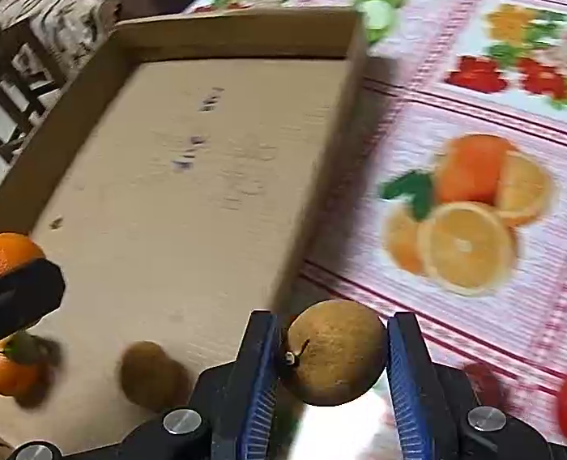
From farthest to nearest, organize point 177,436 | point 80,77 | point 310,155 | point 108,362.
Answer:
point 80,77, point 310,155, point 108,362, point 177,436

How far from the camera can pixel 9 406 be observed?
238mm

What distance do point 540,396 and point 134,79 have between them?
0.344 metres

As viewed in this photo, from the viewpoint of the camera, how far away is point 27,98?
6.038 ft

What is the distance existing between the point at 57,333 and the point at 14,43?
166.0cm

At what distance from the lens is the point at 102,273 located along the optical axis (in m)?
0.266

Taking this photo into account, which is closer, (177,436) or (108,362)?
(177,436)

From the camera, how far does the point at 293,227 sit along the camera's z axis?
204 millimetres

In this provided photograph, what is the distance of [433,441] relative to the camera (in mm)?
70

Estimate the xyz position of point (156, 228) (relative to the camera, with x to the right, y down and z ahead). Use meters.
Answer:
(-0.070, 0.000, 0.271)

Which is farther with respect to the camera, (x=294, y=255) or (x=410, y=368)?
(x=294, y=255)

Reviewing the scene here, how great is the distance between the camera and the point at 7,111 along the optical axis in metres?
1.486

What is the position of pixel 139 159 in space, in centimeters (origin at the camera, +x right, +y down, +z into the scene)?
(-9.3, -4.4, 30.9)

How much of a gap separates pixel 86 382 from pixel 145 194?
4.52 inches

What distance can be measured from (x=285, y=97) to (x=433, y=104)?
3.59 inches

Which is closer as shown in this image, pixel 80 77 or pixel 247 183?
pixel 247 183

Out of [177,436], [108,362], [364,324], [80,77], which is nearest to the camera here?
[177,436]

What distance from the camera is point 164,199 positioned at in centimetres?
28.2

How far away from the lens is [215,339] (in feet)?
0.735

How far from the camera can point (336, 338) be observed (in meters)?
0.109

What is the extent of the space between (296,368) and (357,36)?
0.210m

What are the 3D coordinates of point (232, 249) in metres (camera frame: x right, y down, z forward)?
(-0.025, 0.010, 0.249)
